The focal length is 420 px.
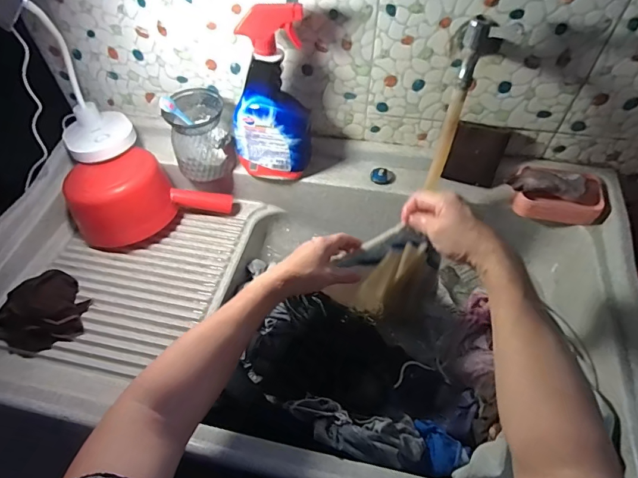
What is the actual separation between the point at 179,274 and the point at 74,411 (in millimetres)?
263

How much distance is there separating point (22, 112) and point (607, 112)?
0.880 m

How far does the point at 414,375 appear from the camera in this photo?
0.673 metres

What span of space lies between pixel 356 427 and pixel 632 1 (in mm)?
613

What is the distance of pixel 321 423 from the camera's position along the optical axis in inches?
19.55

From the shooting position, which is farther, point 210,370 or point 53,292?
point 53,292

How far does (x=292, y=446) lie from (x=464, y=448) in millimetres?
219

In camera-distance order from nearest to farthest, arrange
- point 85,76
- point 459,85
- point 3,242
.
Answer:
point 459,85 < point 3,242 < point 85,76

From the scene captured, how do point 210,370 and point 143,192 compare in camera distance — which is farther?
point 143,192

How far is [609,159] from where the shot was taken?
72.9 centimetres

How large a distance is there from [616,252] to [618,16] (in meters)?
0.312

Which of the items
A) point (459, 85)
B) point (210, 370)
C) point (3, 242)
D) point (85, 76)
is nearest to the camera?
point (210, 370)

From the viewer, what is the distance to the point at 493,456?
0.492m

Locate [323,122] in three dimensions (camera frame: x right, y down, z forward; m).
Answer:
(0.006, -0.208, 0.780)

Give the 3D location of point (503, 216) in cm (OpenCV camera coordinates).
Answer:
(30.9, -3.5, 73.6)

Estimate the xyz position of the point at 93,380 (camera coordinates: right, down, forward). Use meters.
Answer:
(-0.311, 0.196, 0.546)

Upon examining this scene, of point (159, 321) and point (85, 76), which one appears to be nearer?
point (159, 321)

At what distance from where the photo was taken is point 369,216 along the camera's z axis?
79.7 cm

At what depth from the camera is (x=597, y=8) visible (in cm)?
56.9

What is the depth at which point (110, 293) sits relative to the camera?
665 millimetres

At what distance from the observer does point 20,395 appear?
1.690 ft

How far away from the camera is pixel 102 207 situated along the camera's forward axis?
666mm

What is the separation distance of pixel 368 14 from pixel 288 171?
26.3 centimetres
